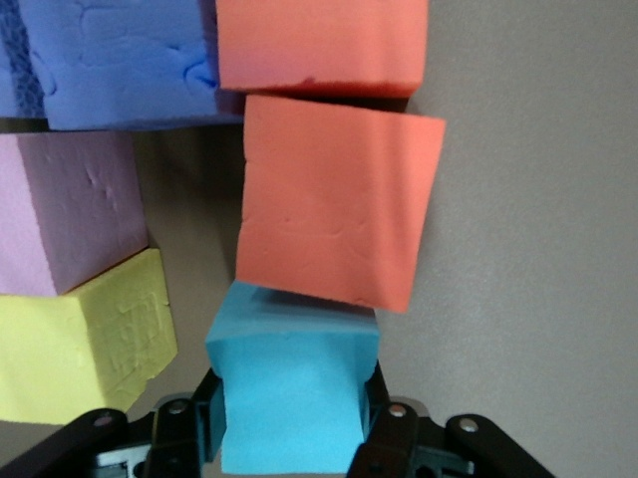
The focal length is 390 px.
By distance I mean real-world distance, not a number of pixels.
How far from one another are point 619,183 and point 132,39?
18.7 cm

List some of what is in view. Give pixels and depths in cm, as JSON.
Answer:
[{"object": "light blue block", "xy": [293, 387], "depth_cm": 13.2}]

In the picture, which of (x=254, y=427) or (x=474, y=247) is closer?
(x=254, y=427)

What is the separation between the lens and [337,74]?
0.353 feet

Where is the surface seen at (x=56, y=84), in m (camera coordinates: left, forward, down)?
(0.084, 0.122, -0.051)

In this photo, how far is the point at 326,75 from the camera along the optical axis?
108 millimetres

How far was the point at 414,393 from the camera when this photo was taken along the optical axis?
200mm

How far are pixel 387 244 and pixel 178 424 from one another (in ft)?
0.260

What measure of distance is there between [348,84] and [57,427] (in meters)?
0.277

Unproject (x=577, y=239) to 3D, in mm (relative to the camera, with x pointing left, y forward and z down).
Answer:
(-111, 166, -2)

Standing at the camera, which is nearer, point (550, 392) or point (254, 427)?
point (254, 427)

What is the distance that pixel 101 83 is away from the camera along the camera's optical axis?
119mm

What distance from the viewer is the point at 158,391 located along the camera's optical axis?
22.6 cm

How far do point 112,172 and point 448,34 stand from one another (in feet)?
0.502

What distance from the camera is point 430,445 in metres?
0.107

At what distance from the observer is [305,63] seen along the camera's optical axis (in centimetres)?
10.8

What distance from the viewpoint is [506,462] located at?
9.2 cm

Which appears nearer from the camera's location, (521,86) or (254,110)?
(254,110)
